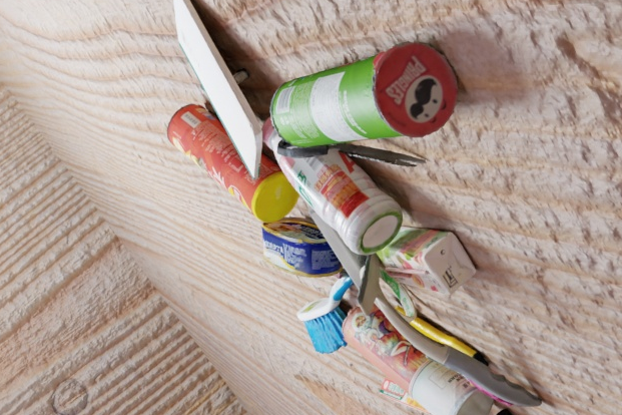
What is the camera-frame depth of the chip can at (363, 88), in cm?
79.2
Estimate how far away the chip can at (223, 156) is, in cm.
121.7
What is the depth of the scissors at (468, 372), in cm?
103.7
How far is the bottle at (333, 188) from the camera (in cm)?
98.1
